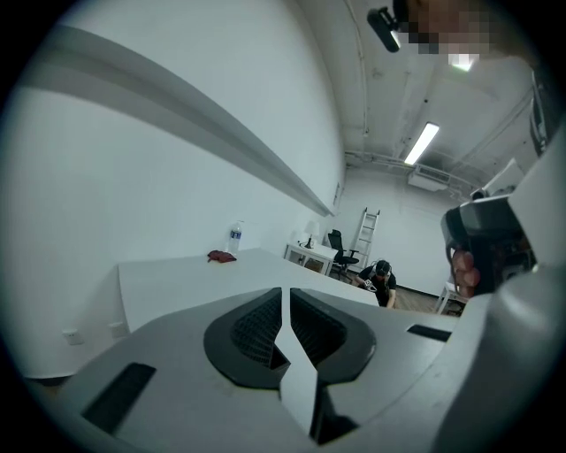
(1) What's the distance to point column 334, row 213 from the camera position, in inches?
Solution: Approx. 127.4 inches
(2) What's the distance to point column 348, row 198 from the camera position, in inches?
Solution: Approx. 131.0 inches
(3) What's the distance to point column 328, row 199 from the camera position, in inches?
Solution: Approx. 87.1 inches
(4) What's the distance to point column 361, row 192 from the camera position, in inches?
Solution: Approx. 126.4 inches
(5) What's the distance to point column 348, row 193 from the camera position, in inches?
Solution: Approx. 131.3 inches
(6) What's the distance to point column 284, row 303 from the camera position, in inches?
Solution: Approx. 18.7 inches
